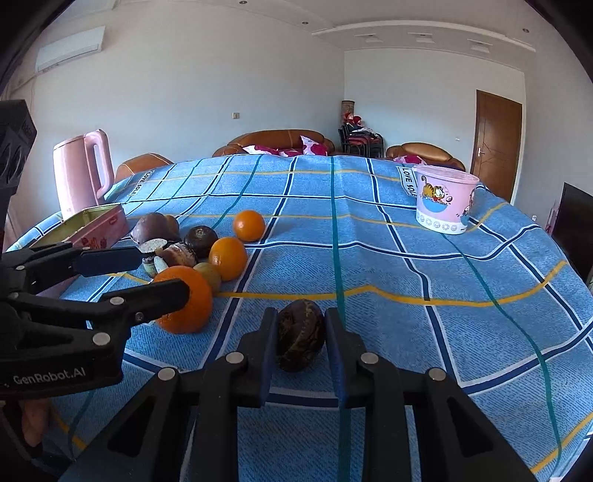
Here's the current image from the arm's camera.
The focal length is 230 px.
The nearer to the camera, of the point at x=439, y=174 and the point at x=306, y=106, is the point at x=439, y=174.
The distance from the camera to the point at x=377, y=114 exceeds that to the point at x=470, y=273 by 328.1cm.
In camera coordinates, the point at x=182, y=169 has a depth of 46.5cm.
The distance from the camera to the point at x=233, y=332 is 14.1cm.
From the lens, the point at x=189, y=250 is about 18.3cm away.
